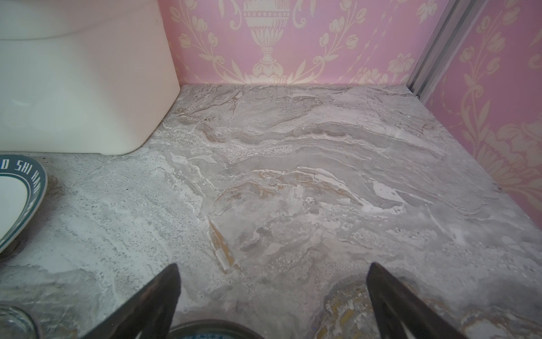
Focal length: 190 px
1. Estimate depth: the point at (206,206). Answer in millimetres. No need to be exact. Return JSON.
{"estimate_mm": 206}
2. Where along the depth axis is the point at (479,98), counting from the camera? Answer in millimetres. No need to be exact. Return JSON.
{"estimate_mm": 303}
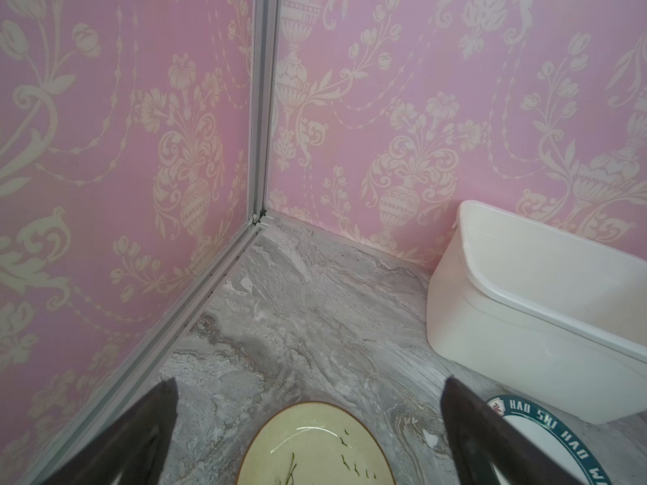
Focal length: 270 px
3. Estimate depth: the point at (419,172). Answer in millimetres. No need to be exact. Return JSON.
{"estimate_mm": 546}
4. Where along the depth axis is the point at (481,416), counting from the camera? Answer in millimetres. No need to be exact. Return JSON.
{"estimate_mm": 78}
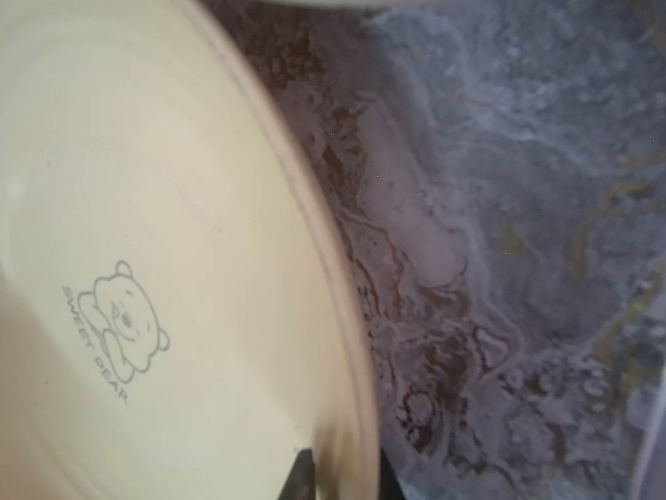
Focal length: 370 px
5. Estimate depth: the point at (581,328). Answer in millimetres. No need to be exact. Return JSON.
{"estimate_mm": 69}
6. Where along the depth axis is the point at (297,472), counting from the camera? Answer in millimetres. No need to be exact. Return JSON.
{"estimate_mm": 82}
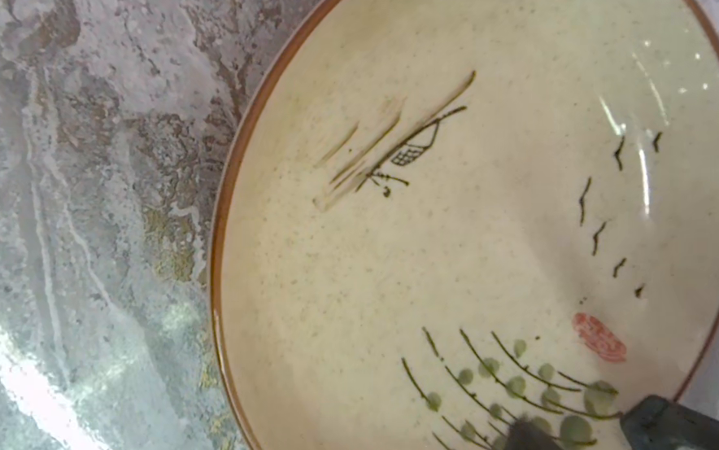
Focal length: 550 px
7. Estimate depth: the point at (695,63). Answer in millimetres. No need to be exact. Return JSON.
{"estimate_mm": 189}
8. Where along the depth axis is the point at (26,349), counting from the camera? Answer in millimetres. No need to be exact. Return JSON.
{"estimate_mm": 149}
